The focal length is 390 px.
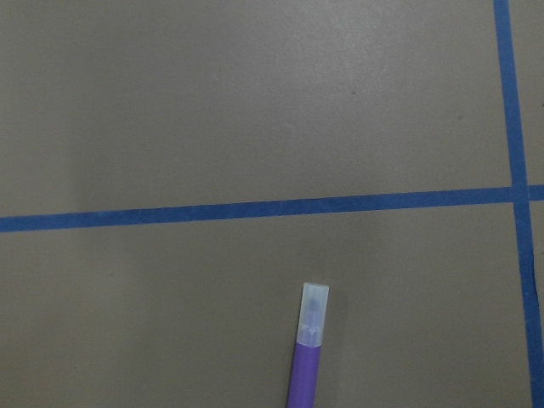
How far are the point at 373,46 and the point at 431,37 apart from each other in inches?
1.60

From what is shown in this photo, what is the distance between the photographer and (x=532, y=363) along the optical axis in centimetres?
25.1

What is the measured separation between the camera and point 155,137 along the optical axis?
276 millimetres

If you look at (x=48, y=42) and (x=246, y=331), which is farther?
(x=48, y=42)

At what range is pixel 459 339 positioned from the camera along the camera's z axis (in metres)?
0.26

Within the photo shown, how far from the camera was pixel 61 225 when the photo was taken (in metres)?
0.27

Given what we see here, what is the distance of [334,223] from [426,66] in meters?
0.13

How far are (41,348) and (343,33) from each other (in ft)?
0.99

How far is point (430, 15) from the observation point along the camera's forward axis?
0.903 ft

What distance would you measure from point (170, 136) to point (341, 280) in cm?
15.4

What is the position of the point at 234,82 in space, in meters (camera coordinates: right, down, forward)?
(-0.027, -0.085, 0.277)

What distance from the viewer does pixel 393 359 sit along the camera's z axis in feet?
0.84

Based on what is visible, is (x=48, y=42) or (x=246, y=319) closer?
(x=246, y=319)

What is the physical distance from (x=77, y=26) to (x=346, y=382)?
313mm

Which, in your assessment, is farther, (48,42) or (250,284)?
(48,42)

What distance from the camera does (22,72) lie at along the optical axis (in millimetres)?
285

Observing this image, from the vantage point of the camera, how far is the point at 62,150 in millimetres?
278

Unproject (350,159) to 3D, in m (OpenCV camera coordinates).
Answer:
(0.054, -0.030, 0.269)

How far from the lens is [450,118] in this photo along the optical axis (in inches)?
10.55

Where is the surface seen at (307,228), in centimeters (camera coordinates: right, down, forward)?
(2.4, 1.7, 26.6)

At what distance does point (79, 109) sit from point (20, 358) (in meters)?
0.18
